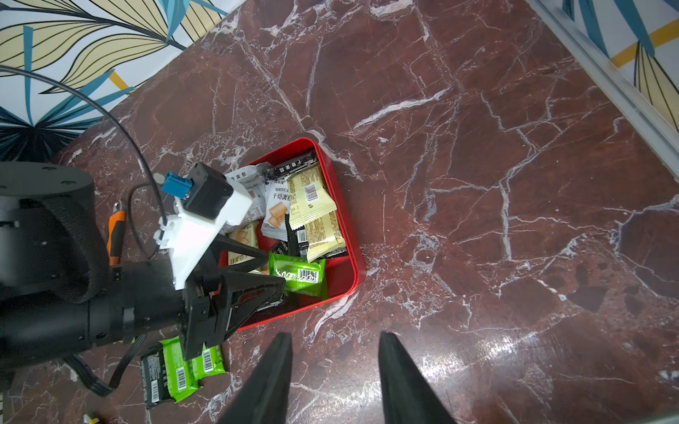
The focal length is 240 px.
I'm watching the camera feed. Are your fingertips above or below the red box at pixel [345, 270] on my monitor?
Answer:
Below
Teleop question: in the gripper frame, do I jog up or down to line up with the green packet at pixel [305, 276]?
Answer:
Down
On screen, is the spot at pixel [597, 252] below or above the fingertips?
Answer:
Above
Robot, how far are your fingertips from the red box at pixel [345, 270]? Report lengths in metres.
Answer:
approx 0.219 m
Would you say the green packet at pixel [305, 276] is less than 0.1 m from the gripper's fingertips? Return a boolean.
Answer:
False
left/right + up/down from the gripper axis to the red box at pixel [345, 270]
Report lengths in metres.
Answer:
0.013 m right and 0.119 m down
